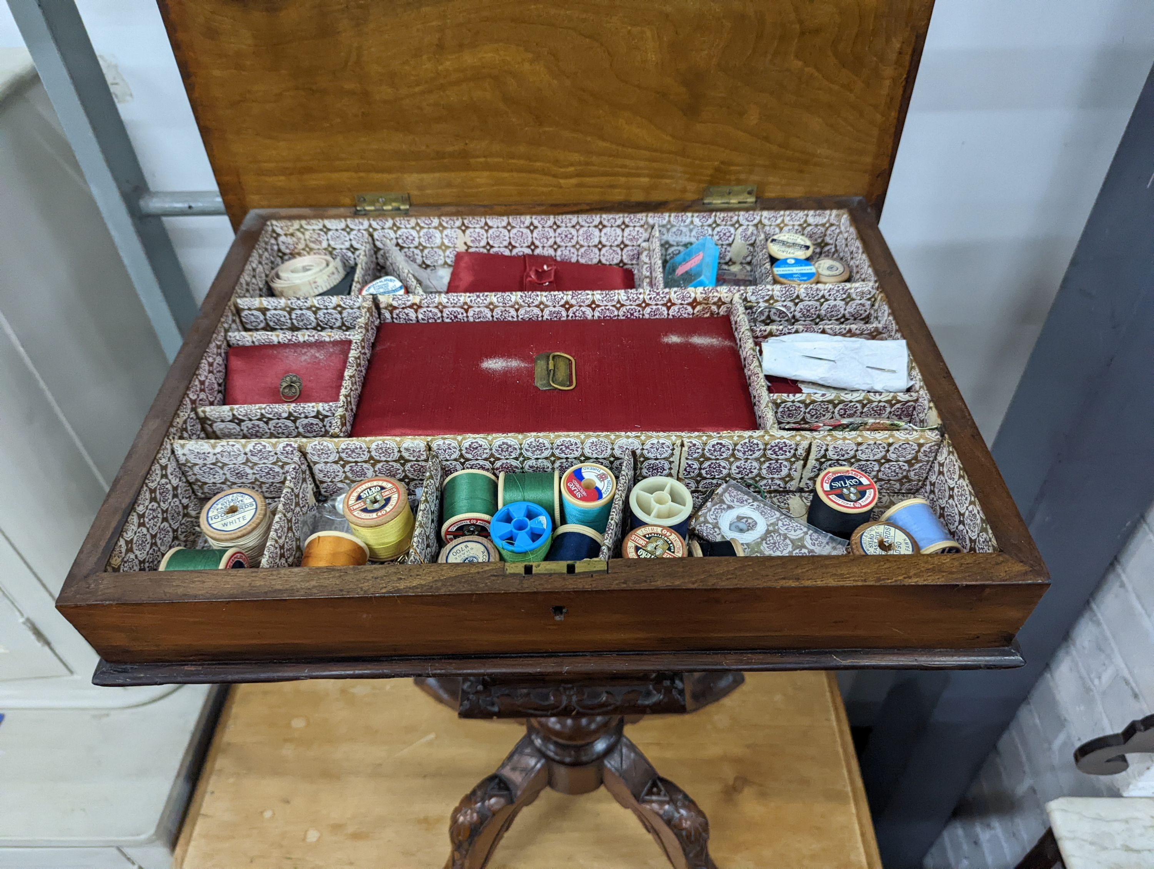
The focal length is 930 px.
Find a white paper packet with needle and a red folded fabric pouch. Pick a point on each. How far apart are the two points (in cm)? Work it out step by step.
White paper packet with needle: pixel (839, 361), depth ≈ 44.8 cm
Red folded fabric pouch: pixel (511, 397), depth ≈ 45.0 cm
Gap across the image ≈ 15.8 cm
Depth gap = 45.0 - 44.8 = 0.2 cm
Straight-line distance = √(gap across the image² + depth gap²) = √(15.8² + 0.2²) = 15.8 cm
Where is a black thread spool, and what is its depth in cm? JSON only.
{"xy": [841, 501], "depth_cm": 40.0}
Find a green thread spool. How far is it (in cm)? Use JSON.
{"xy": [203, 559], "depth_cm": 38.6}
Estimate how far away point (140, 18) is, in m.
0.564
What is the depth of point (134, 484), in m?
0.378
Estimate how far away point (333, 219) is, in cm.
51.3
